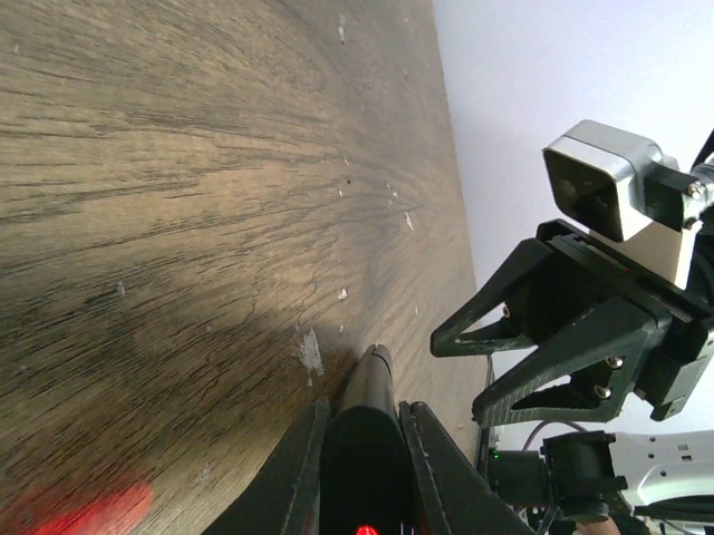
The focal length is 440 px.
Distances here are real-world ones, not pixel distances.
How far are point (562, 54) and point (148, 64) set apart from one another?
0.748 metres

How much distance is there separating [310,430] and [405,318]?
0.231 meters

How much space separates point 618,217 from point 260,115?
0.149 metres

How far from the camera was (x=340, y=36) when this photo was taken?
0.838ft

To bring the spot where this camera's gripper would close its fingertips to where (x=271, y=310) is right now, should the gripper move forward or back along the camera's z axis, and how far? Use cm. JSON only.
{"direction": "forward", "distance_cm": 5.3}

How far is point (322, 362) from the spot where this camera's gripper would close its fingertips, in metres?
0.085

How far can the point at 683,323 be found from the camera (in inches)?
7.24

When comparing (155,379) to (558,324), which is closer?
(155,379)

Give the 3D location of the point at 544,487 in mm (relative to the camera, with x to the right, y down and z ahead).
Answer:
(205, 242, 484)

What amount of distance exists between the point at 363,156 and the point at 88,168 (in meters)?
0.190

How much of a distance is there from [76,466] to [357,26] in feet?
0.961

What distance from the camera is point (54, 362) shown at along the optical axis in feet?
0.256

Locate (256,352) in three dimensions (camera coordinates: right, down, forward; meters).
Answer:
(-0.033, 0.025, 0.136)

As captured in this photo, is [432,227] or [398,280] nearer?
[398,280]

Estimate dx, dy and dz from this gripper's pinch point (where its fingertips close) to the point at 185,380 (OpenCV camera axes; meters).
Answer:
(-0.044, -0.008, 0.012)

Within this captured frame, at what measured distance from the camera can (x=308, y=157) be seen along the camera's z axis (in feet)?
0.628

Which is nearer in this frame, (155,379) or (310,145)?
(155,379)

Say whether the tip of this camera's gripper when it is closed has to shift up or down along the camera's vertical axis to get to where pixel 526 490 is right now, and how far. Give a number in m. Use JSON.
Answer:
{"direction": "down", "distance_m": 0.214}

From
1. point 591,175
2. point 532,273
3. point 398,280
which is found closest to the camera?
point 591,175

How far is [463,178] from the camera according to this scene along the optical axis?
2.501 feet

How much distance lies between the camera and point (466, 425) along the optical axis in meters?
0.479

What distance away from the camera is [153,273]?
0.102 metres

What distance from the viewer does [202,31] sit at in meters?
0.131

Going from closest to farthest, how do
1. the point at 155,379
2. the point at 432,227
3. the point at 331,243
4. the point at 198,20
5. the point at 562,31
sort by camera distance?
the point at 155,379
the point at 198,20
the point at 331,243
the point at 432,227
the point at 562,31

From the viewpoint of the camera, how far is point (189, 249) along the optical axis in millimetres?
115

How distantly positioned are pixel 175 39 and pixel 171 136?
0.098ft

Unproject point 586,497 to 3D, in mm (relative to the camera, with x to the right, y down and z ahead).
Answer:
(236, 237, 453)
